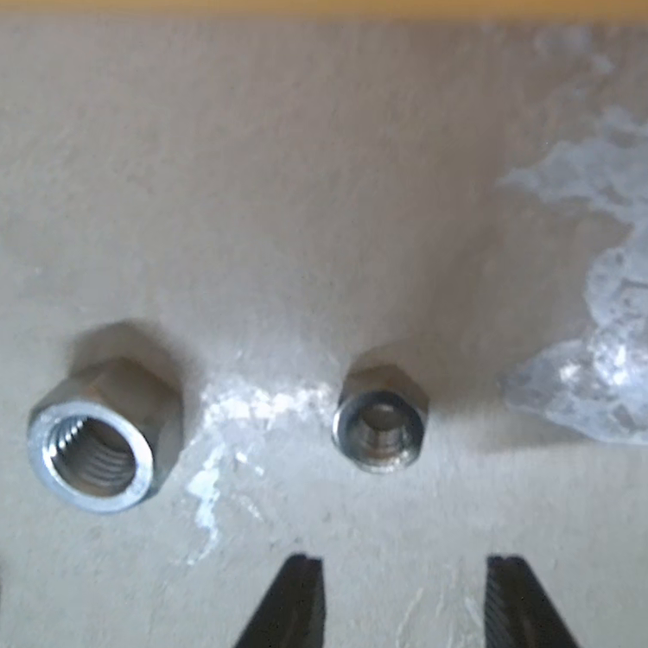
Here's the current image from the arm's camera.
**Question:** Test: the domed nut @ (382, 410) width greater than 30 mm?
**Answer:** No.

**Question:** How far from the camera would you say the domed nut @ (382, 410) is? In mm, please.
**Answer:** It's 113 mm away.

